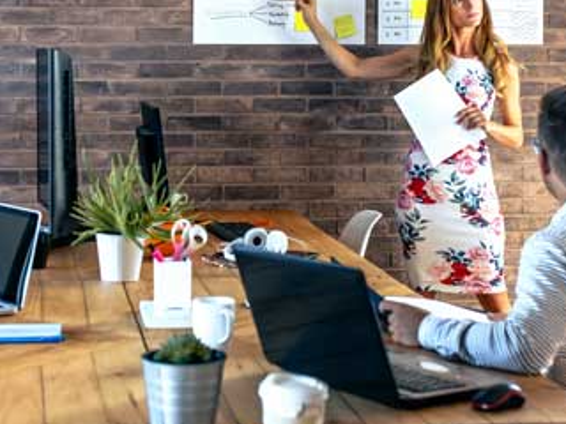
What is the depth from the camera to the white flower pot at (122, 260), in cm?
379.5
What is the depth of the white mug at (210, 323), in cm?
268.4
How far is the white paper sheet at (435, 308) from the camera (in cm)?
311.3
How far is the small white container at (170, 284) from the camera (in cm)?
327.0
